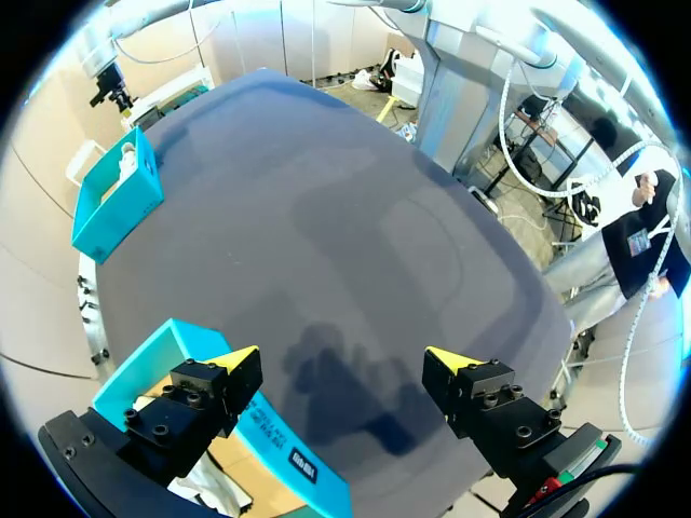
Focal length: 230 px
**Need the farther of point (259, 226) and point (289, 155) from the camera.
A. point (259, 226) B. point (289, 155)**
B

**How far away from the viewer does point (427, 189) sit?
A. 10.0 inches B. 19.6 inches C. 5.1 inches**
B

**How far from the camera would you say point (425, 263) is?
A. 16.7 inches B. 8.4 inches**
A

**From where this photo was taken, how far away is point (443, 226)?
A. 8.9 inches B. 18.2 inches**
B

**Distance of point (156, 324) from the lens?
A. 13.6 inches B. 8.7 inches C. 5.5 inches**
A

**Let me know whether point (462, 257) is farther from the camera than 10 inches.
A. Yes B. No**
A

